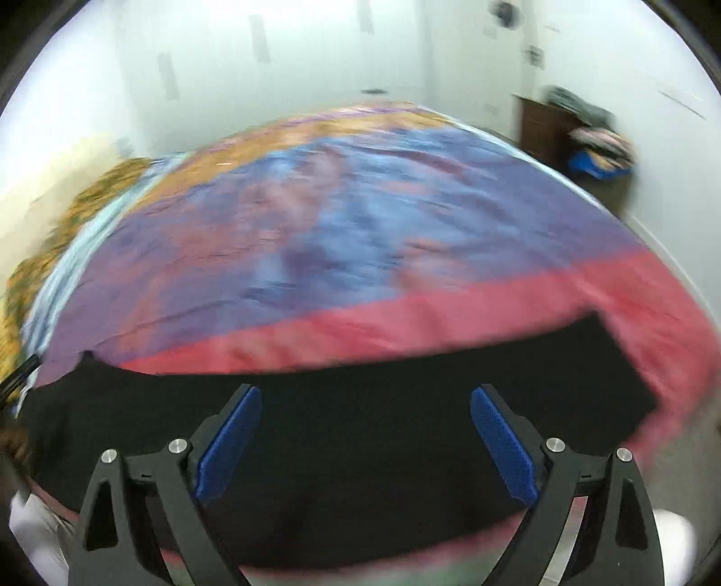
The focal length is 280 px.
Comparing the point at 444,200 and the point at 498,423, the more distant object is the point at 444,200.
The vector from the pants located at 361,433 to the brown cabinet located at 541,131 has a length of 1880 mm.
The estimated depth of the brown cabinet located at 541,131 from the camera is 1172 mm.
The range from the camera to the point at 511,433 is 72 mm.
The depth of the pants located at 361,433 is 181 mm.
The range from the camera to the point at 316,441 is 180 mm.
Depth-wise, the point at 237,173 exceeds the point at 455,482 by 504 mm.
The distance between the lens and the point at 510,269 is 283 mm.
